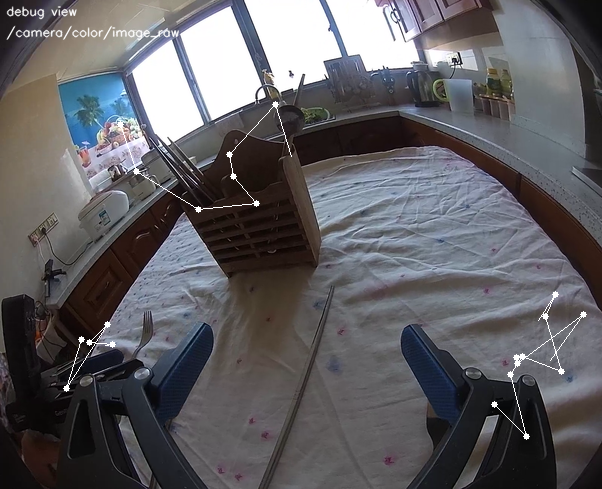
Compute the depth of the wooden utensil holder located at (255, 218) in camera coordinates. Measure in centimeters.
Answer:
25.6cm from the camera.
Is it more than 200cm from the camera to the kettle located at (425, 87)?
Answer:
no
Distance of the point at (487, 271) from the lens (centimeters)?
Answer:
About 19.0cm from the camera.
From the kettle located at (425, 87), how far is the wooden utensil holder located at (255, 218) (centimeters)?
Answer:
Close to 128.9cm.
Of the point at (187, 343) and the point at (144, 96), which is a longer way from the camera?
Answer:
The point at (144, 96) is more distant.
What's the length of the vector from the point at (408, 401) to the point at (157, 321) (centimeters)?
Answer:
34.3cm or so.
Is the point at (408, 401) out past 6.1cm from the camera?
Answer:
yes
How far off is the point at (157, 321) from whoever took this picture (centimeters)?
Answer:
Approximately 29.3cm.
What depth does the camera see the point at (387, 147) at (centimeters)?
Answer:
110.3cm, roughly.
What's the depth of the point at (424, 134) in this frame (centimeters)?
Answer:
Somewhere near 74.1cm.
